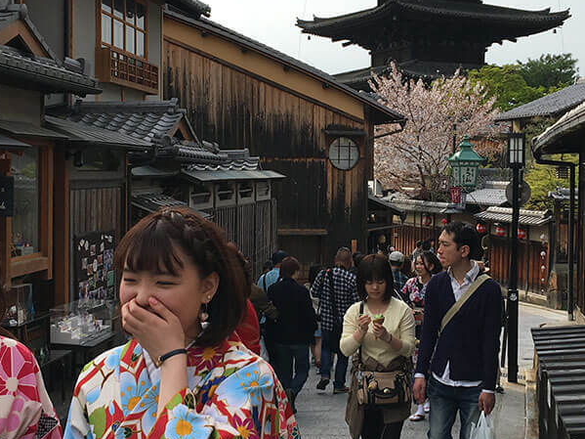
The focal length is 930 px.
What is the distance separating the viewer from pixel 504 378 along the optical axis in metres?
14.2

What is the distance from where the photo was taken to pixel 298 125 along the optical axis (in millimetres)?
24590

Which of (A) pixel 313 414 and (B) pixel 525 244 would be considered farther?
(B) pixel 525 244

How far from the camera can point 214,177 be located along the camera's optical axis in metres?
15.8

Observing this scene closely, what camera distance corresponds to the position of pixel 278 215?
970 inches

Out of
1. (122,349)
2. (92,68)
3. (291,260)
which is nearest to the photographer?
(122,349)

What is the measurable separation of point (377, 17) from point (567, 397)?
39.9 meters

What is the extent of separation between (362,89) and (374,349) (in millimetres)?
40740

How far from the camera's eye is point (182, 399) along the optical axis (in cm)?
247

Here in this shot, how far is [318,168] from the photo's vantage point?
24909mm

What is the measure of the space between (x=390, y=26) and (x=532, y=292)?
59.4 ft

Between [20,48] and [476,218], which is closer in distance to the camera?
[20,48]

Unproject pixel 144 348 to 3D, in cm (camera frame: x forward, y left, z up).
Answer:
(262, 41, -36)

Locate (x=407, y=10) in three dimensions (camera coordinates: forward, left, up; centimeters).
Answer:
(4146, -514, 928)

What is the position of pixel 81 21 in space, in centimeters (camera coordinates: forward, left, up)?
(1524, 340, 320)

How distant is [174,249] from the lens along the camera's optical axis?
103 inches

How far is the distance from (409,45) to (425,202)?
11157mm

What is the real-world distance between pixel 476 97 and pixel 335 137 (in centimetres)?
1813

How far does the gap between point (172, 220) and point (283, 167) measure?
21.9 metres

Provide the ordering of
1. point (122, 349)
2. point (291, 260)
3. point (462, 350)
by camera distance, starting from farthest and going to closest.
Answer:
1. point (291, 260)
2. point (462, 350)
3. point (122, 349)

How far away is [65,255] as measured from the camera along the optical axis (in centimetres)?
1156

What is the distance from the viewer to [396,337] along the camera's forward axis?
6.41 metres

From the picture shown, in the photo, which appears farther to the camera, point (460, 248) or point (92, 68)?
point (92, 68)
